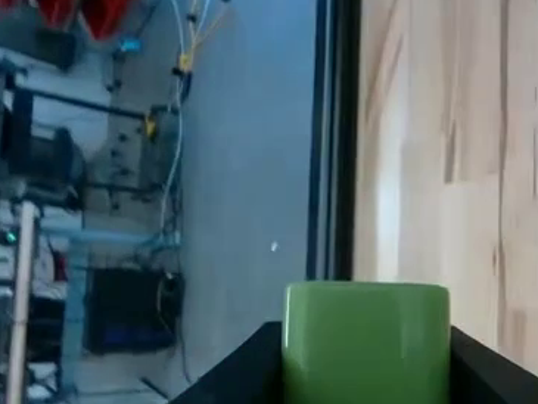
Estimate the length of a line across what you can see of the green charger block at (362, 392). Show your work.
True size ≈ 2.9 cm
Opposite edges: (284, 390), (447, 395)
Size in the image = sqrt((447 - 284)^2 + (395 - 390)^2) = 163 px
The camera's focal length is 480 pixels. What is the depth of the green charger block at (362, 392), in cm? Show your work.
Distance = focal length * true size / size in the image = 480 * 2.9 / 163 = 8.5 cm
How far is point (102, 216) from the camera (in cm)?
345.0
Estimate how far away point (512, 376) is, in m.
0.077
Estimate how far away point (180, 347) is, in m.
2.974
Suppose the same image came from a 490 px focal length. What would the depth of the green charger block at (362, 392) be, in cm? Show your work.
Distance = focal length * true size / size in the image = 490 * 2.9 / 163 = 8.7 cm
